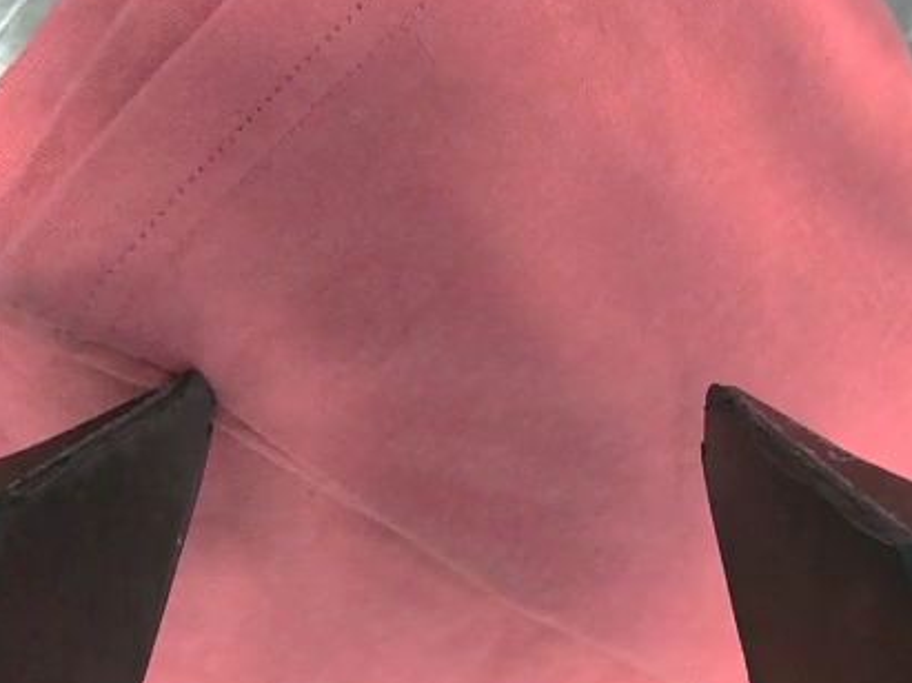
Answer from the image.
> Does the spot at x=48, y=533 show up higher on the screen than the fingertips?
No.
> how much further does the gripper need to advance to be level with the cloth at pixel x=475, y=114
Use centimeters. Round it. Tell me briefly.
3 centimetres forward.
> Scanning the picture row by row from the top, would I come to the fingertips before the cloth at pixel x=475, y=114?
No.
